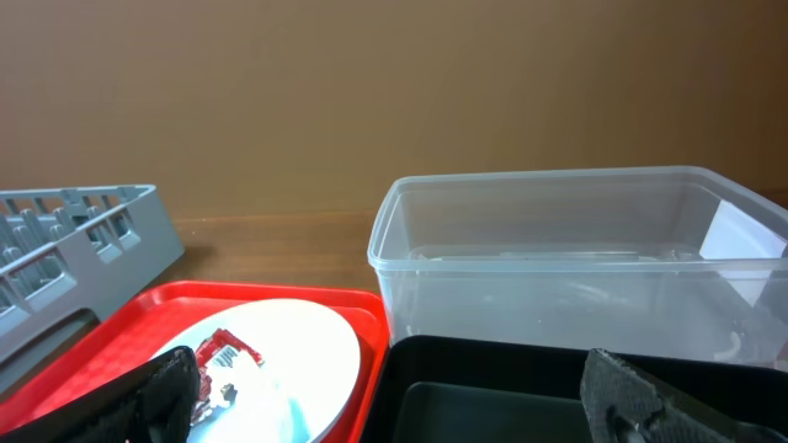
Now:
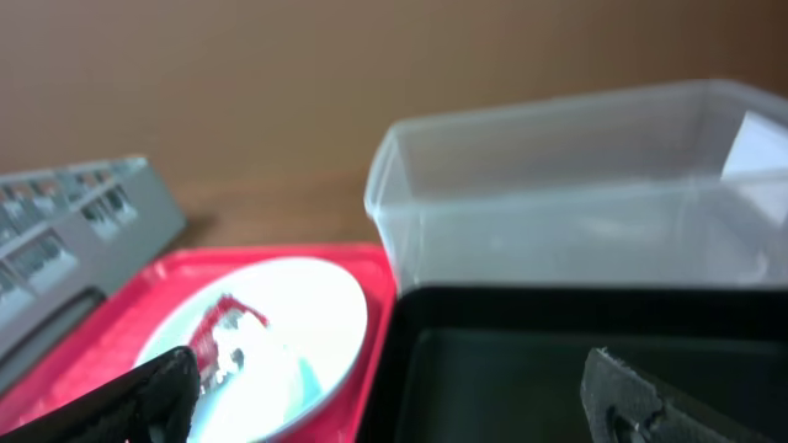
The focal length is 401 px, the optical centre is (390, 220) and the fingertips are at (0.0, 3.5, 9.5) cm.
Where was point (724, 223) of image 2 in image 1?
[702, 301]
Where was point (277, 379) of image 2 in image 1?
[268, 419]
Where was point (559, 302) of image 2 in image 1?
[545, 363]
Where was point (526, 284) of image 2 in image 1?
[514, 344]
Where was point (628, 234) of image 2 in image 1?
[612, 304]
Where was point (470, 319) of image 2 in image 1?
[460, 372]
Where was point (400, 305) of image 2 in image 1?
[393, 352]
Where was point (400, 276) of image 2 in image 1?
[394, 326]
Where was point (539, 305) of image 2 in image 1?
[526, 365]
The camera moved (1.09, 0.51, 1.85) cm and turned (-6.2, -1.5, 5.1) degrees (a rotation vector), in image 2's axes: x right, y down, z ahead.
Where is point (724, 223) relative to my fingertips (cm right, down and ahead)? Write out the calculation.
In image 1: (702, 301)
Lens distortion: small
Corrected for the turn = (702, 301) rotated by (6.2, 1.5, -5.1) degrees = (719, 229)
Shift in y = 229 - 223 = 6 px, too small to triangulate
Depth by eye ≈ 25.3 cm
Right of the camera ≈ 21.4 cm
Down from the camera ≈ 0.2 cm
Offset = (right, down, depth) - fingertips = (21.4, 0.2, 25.3) - (0.0, 3.5, 9.5) = (21.4, -3.3, 15.8) cm
Between the fingers? no
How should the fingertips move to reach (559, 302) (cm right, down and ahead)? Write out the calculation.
In image 1: (545, 363)
Lens distortion: small
Corrected for the turn = (545, 363) rotated by (6.2, 1.5, -5.1) degrees = (562, 303)
Shift in x = 562 - 559 = 3 px, too small to triangulate
Depth by eye ≈ 27.4 cm
Right of the camera ≈ 11.7 cm
Down from the camera ≈ 5.6 cm
Offset = (right, down, depth) - fingertips = (11.7, 5.6, 27.4) - (0.0, 3.5, 9.5) = (11.7, 2.1, 17.9) cm
Between the fingers? no
